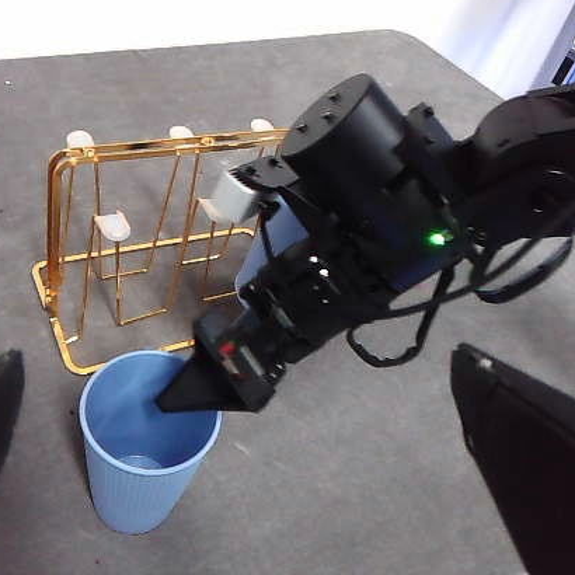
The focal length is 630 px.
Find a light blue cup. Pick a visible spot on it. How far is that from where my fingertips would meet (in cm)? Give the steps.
Where the fingertips would meet: at (238, 367), depth ≈ 13.3 cm
Light blue cup: at (146, 452), depth ≈ 46.3 cm
Ahead = object depth − fingertip depth = 46.3 − 13.3 = 33.0 cm
Right of the fingertips ≈ -6.7 cm
Down from the fingertips ≈ 12.8 cm
Distance = √(ahead² + right² + down²) = √(33.0² + (-6.7)² + 12.8²) = 36.0 cm
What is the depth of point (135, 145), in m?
0.45
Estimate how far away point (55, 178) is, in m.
0.45
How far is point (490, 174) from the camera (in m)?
0.31
